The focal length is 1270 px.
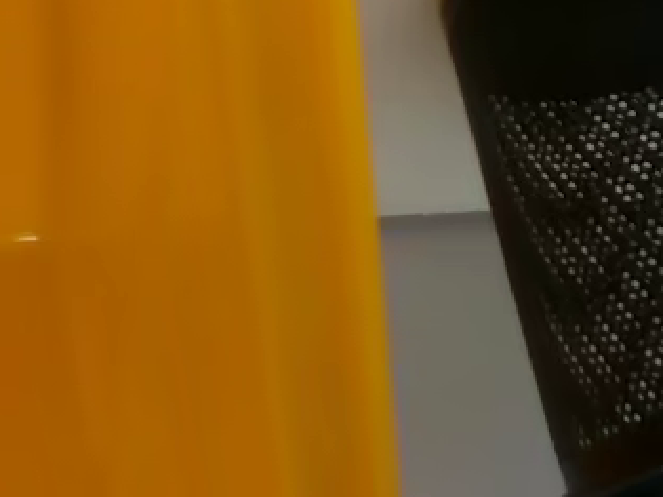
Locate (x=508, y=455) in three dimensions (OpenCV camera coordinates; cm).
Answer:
(4.7, 5.5, 33.4)

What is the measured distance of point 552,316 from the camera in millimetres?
213

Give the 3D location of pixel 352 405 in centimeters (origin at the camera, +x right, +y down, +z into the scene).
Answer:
(0.2, 1.5, 11.7)

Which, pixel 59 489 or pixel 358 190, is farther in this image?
pixel 59 489

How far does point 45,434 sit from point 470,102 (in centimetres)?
12.1

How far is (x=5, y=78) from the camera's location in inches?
9.72

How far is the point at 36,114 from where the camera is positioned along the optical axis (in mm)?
259

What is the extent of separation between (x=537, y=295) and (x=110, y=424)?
102 mm

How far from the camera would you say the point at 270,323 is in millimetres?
121

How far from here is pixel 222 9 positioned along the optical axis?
0.120 meters

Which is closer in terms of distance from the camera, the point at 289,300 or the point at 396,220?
the point at 289,300

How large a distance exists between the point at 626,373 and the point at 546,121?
50mm

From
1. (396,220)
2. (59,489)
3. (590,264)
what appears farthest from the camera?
(396,220)

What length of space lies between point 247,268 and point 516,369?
0.231m

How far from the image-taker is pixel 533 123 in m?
0.226

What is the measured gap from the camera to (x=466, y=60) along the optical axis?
245mm

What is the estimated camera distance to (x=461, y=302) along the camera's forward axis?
0.350 meters

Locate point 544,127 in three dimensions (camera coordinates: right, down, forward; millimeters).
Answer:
(37, -21, 224)

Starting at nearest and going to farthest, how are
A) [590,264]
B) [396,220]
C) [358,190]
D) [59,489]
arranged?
[358,190], [590,264], [59,489], [396,220]

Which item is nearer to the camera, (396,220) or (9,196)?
(9,196)

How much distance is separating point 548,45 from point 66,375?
0.445 ft

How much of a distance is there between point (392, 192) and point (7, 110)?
111mm

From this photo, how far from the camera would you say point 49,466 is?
286mm
